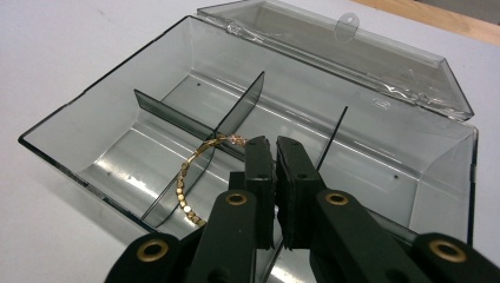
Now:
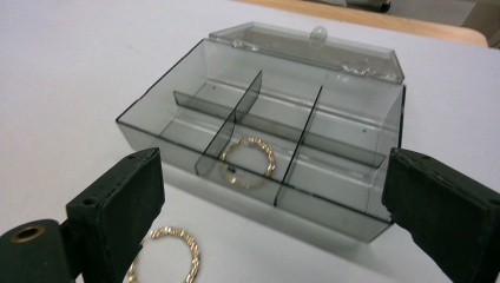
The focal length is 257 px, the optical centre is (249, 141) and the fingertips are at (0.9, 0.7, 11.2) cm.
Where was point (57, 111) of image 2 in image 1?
out of view
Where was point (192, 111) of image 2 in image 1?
[160, 119]
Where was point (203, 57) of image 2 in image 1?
[186, 40]
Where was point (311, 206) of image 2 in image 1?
out of view
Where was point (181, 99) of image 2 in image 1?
[144, 102]
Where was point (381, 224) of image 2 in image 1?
out of view
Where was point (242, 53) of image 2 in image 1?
[240, 43]
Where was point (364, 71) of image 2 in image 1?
[415, 96]
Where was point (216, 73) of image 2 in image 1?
[204, 64]
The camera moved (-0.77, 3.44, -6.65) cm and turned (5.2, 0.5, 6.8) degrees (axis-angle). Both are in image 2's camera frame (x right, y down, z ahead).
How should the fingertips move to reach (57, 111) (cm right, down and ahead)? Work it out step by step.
Same point in image 1: out of view, so can't triangulate
Estimated depth ≈ 24.6 cm
Right of the camera ≈ -18.6 cm
Down from the camera ≈ -2.9 cm
Offset = (right, down, depth) − fingertips = (-18.6, -2.9, 24.6) − (0.9, 0.7, 11.2) = (-19.5, -3.6, 13.4) cm
If I closed now, would that point be between the fingertips? no
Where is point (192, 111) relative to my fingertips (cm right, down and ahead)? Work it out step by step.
Same point in image 1: (160, 119)
Lens distortion: small
With the camera's turn undone = (160, 119) rotated by (-5.2, -0.5, -6.8) degrees = (157, 153)
Disparity in y = 153 − 111 = 42 px
Pixels from centre = 153 − 141 = 12 px
Depth = (focal length × move down − pixels from centre × move ahead) / disparity = (257 × 3.44 − 12 × (-6.65)) / 42 = (884.08 − (-79.8)) / 42 = 963.88 / 42 = 22.9 cm
Right of the camera = (x − centre x) × depth / focal length = (192 − 249) × 22.9 / 257 = -5.1 cm
Down from the camera = (y − centre y) × depth / focal length = (111 − 141) × 22.9 / 257 = -2.7 cm
Offset = (right, down, depth) − fingertips = (-5.1, -2.7, 22.9) − (0.9, 0.7, 11.2) = (-6.0, -3.4, 11.7) cm
If I closed now, would that point be between the fingertips? no
